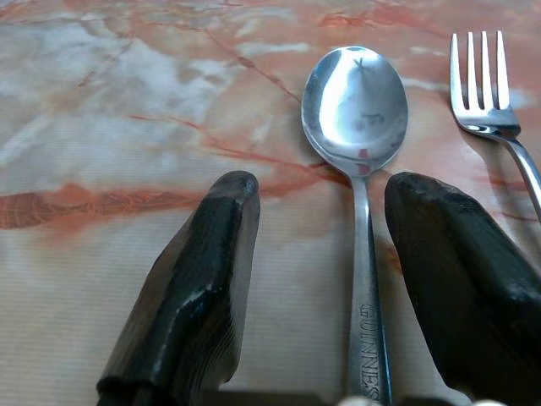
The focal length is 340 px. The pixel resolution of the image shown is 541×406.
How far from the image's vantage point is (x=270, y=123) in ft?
0.464

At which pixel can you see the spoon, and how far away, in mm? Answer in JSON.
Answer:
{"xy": [363, 169], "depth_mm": 120}

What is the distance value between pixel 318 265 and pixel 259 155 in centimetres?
5.0

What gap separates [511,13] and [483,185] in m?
0.133

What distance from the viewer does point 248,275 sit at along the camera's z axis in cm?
9.2

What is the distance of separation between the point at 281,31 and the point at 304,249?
13.4cm

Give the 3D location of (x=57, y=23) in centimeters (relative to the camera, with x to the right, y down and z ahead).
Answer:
(-12.5, -10.5, 20.2)

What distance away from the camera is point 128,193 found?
12.3cm

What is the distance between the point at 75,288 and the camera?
4.01 inches

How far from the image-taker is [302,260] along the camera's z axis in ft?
0.338

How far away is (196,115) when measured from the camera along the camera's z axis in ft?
0.482

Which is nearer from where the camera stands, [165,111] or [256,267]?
[256,267]

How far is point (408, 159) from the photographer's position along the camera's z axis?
125mm

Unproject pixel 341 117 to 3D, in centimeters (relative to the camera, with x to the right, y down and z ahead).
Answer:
(2.7, -3.1, 12.9)

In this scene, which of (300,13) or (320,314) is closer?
(320,314)

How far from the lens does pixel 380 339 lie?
0.278 feet

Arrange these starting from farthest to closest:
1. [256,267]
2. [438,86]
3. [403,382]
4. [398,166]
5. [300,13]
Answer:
[300,13]
[438,86]
[398,166]
[256,267]
[403,382]

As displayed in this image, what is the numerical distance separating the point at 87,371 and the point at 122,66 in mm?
142

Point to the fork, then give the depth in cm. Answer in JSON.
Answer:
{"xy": [490, 111], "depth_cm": 13.6}
